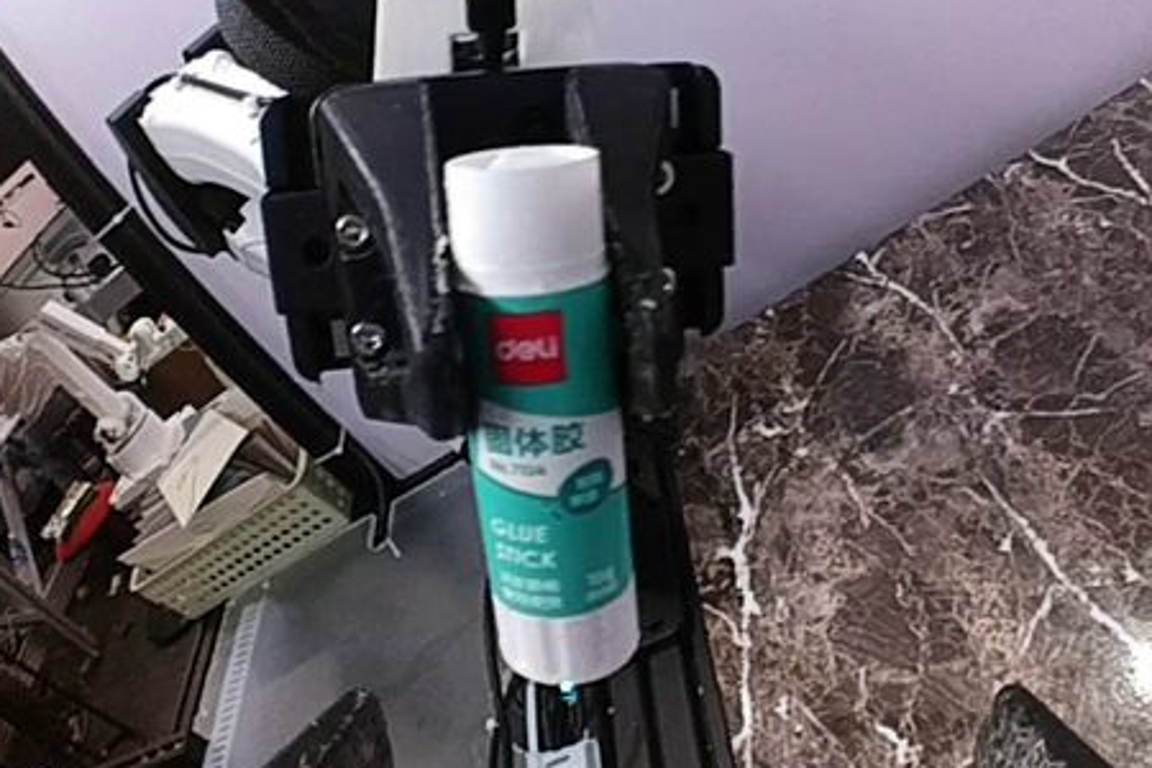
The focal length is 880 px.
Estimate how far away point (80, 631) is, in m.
2.614
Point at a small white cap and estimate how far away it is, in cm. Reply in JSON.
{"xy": [526, 203], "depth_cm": 10.9}
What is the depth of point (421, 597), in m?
0.643
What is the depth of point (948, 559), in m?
0.433
